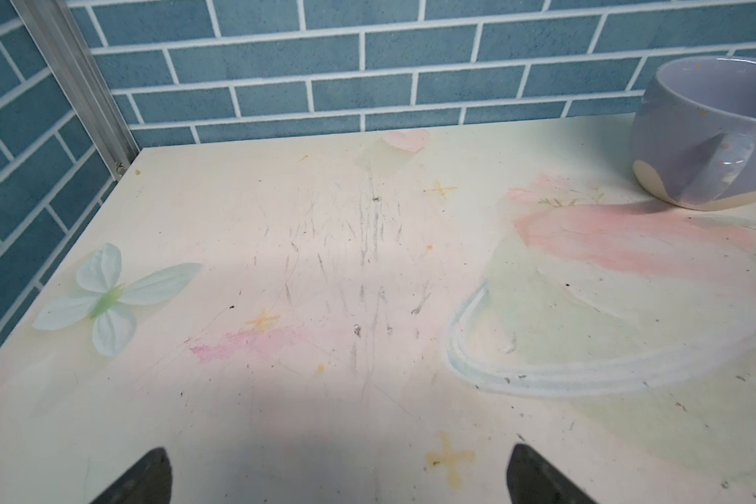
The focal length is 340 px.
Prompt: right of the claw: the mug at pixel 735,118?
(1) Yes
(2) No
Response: (1) Yes

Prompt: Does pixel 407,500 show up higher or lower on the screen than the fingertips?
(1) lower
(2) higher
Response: (1) lower

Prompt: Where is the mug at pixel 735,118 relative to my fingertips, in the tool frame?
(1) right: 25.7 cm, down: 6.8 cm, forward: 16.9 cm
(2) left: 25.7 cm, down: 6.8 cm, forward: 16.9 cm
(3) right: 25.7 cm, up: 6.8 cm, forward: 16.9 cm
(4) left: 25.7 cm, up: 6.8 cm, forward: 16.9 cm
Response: (3) right: 25.7 cm, up: 6.8 cm, forward: 16.9 cm

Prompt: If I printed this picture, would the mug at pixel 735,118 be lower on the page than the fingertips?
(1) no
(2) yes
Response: (1) no

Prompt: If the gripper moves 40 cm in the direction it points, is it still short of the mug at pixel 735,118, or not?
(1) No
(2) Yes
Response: (1) No

